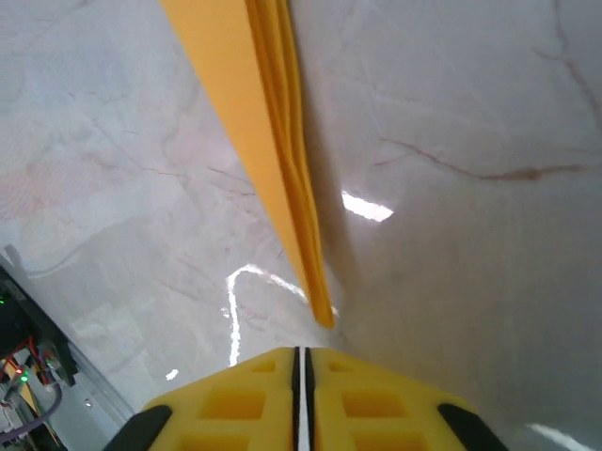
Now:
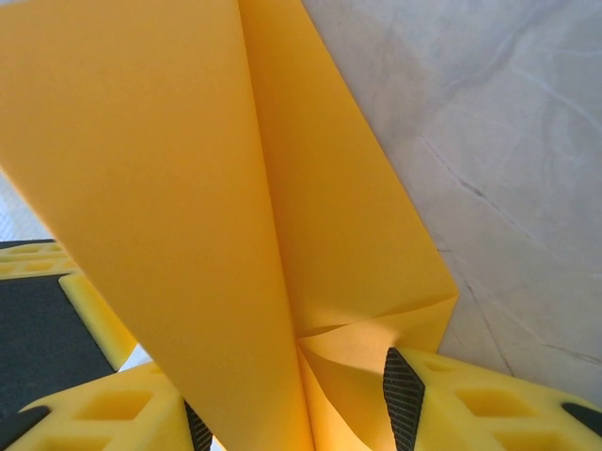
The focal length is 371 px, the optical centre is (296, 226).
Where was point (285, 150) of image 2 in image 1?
out of view
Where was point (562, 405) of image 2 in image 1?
on the gripper
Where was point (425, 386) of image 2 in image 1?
on the gripper
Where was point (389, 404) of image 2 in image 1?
on the gripper
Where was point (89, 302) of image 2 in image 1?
out of view
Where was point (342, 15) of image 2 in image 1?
out of view
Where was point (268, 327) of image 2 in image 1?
out of view
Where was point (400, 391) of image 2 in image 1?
on the gripper
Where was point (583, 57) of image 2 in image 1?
out of view
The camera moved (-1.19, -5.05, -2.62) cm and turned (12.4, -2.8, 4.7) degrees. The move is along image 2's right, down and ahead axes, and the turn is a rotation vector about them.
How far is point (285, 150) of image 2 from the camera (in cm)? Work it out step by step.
Match in image 1: out of view, so can't triangulate
Depth ≈ 8.6 cm
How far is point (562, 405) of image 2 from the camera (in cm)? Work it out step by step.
Match in image 1: it moves with the camera, so can't triangulate
Depth ≈ 6.1 cm
